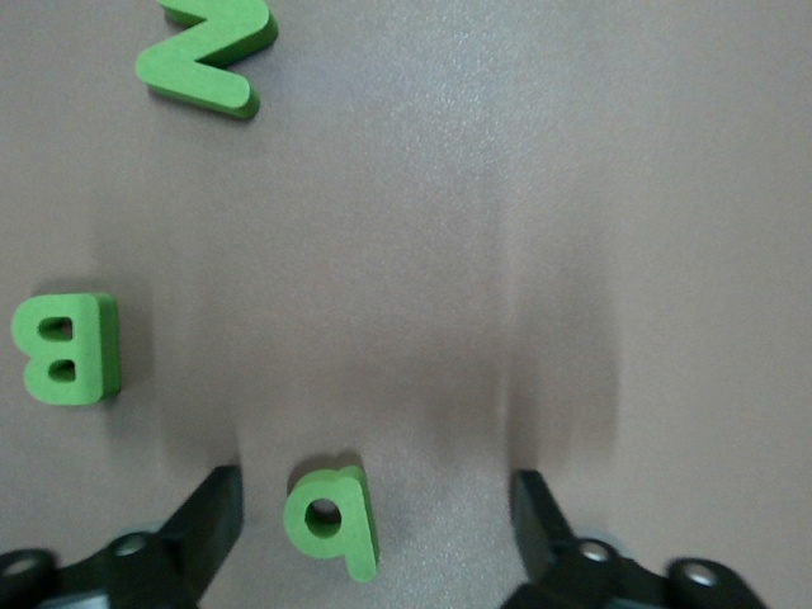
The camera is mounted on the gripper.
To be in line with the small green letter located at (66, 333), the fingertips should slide 9.0 centimeters to the left.
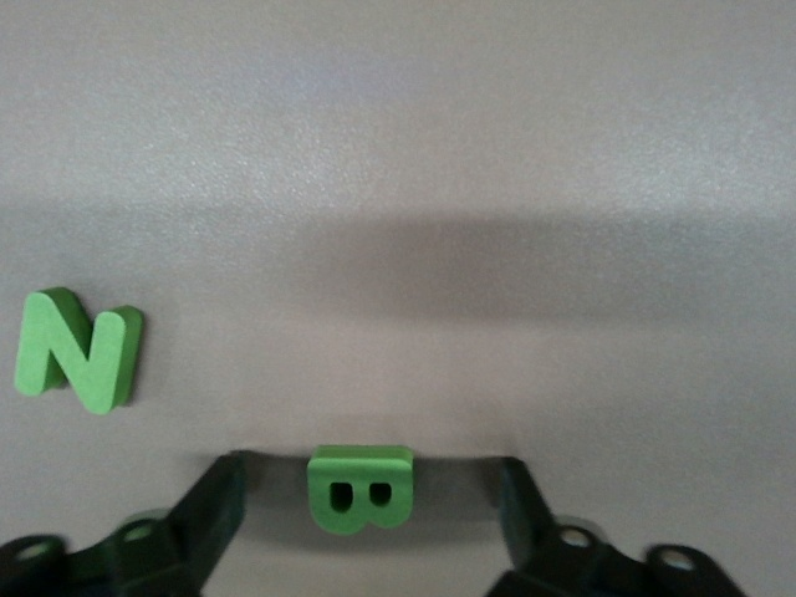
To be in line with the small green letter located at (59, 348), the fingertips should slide 8.8 centimeters to the left.
